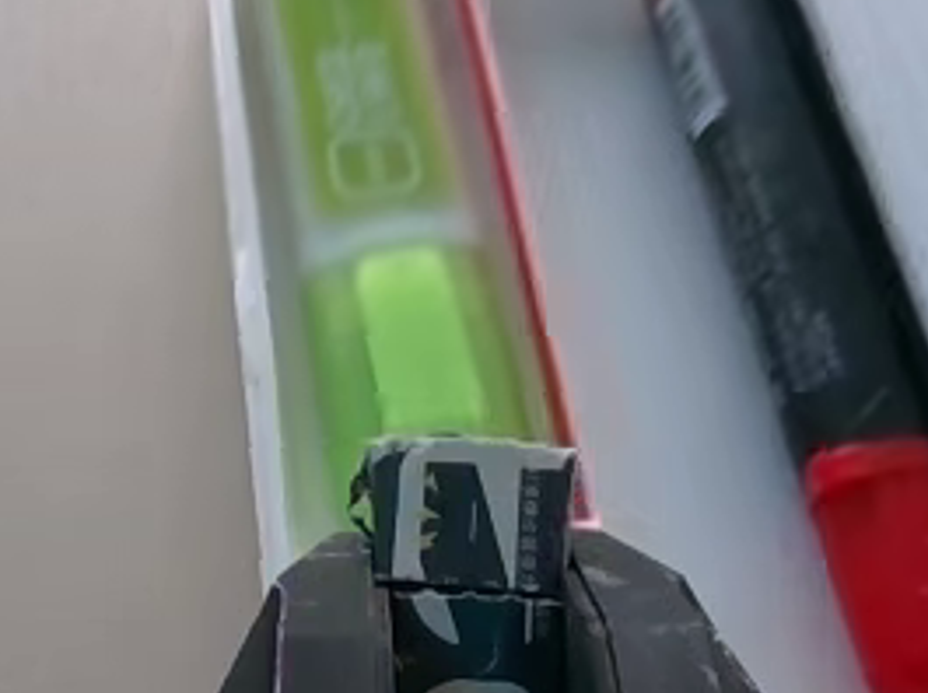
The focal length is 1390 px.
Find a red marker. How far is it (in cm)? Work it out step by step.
Position in the image: (887, 505)
Opposite edges: (760, 347), (883, 307)
Span in the image = √((883 − 760)² + (347 − 307)²) = 129 px
Physical span ≈ 1.6 cm
Depth = focal length × physical span ÷ span in the image = 1390 × 1.6 ÷ 129 = 17.2 cm
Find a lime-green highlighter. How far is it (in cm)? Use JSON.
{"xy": [414, 344], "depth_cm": 18.4}
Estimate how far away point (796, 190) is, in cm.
18.8
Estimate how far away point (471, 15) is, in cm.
21.7
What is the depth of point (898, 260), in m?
0.183
